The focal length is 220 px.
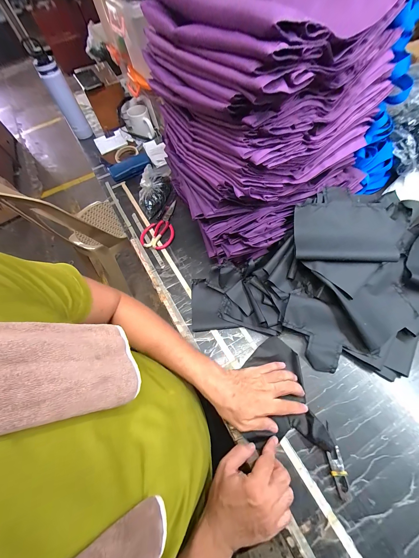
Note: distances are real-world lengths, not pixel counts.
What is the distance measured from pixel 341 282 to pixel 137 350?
41.7cm

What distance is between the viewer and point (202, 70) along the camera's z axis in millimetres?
380

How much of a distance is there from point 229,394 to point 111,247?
0.95m

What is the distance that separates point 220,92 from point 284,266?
0.35m

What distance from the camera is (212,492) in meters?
0.33

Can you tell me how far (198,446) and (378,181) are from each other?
776 mm

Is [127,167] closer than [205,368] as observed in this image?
No

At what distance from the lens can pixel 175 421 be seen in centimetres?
31.0

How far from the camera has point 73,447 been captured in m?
0.20

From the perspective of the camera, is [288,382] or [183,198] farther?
[183,198]

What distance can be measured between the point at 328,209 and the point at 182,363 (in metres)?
0.44

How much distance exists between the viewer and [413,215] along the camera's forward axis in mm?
466

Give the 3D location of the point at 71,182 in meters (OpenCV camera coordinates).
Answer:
(-1.393, -0.969, 2.176)

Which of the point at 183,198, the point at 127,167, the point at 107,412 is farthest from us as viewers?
the point at 127,167

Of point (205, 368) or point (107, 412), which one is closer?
point (107, 412)

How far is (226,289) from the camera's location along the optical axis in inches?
21.03

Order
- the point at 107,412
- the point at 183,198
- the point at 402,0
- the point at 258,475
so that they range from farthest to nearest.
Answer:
the point at 183,198
the point at 402,0
the point at 258,475
the point at 107,412

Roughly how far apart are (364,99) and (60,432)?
28.32 inches

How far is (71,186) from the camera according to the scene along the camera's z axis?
2178 millimetres

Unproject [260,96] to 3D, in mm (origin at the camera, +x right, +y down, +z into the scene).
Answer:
(77, -277, 327)

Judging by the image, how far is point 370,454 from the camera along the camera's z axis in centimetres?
36.8

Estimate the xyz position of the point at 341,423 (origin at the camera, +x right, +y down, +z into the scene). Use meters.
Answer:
(0.240, 0.264, 0.393)

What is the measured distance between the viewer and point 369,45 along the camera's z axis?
38.0 cm
